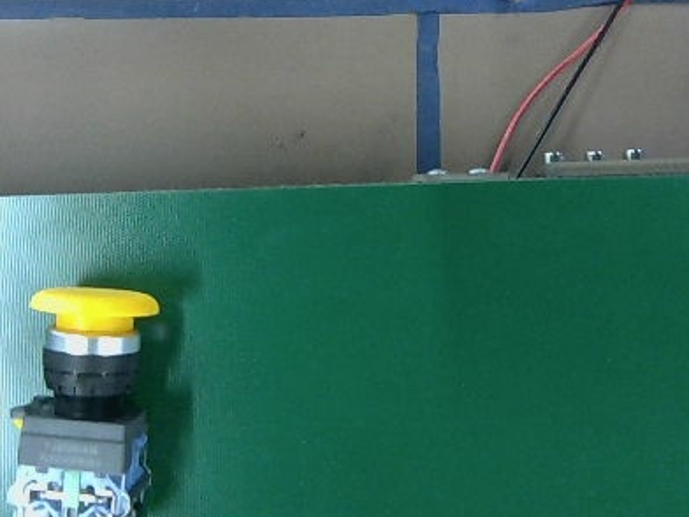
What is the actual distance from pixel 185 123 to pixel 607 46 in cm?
18.6

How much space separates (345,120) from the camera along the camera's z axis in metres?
0.353

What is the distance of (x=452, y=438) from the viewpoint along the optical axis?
0.281 meters

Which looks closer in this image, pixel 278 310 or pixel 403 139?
pixel 278 310

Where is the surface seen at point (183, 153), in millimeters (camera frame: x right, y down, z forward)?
(-69, -45, 352)

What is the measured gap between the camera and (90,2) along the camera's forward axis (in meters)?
0.355

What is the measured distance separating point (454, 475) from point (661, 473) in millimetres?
71

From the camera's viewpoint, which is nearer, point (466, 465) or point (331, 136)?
point (466, 465)

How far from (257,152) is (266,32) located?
5.2 cm

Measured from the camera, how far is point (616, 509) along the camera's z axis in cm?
27.9

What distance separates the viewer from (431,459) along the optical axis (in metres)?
0.280

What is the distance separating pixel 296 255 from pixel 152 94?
120 millimetres

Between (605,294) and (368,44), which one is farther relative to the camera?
(368,44)

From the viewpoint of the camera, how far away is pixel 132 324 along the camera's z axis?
0.907 feet

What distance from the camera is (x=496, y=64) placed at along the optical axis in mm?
355

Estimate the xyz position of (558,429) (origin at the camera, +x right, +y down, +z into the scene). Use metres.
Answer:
(0.073, 0.059, 0.281)

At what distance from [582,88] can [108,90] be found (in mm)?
205

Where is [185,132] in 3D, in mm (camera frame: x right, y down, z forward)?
(-69, -54, 353)

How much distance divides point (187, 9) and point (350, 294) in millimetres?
158

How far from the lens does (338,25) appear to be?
0.355 meters

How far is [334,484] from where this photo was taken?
28.0 centimetres
